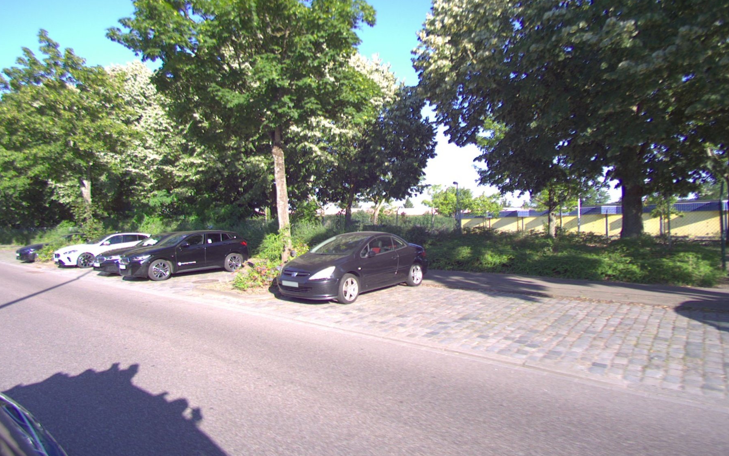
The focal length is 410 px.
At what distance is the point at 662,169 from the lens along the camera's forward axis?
1242cm

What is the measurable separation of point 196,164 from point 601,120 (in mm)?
17189

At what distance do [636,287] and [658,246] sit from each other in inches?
111

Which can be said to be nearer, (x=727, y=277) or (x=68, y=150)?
(x=727, y=277)

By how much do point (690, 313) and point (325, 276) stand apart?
630cm

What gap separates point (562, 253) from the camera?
1238cm

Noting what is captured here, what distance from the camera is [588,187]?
83.0 ft

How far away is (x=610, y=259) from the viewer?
10.9 m

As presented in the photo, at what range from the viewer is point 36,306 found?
27.0ft

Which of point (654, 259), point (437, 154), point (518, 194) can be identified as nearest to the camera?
point (654, 259)

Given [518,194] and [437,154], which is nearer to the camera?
[437,154]

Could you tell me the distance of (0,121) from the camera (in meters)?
17.6

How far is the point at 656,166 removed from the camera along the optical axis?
37.3 feet

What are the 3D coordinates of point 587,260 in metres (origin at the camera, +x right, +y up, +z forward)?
(5.91, -0.84, 10.99)

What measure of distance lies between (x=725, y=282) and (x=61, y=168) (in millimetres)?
26784

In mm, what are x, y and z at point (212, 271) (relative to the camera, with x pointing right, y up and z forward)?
(-5805, -1611, 15356)

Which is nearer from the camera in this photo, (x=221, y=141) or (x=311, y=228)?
(x=221, y=141)

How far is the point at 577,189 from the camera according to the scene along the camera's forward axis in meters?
27.9

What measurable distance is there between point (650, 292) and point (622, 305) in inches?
56.1

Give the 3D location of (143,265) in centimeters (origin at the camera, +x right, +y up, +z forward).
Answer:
(-688, -113, 1247)

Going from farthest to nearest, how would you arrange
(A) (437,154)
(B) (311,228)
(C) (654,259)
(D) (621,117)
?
(A) (437,154), (B) (311,228), (C) (654,259), (D) (621,117)

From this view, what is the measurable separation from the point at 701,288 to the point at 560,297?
10.1ft

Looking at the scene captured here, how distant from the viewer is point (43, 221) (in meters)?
52.3
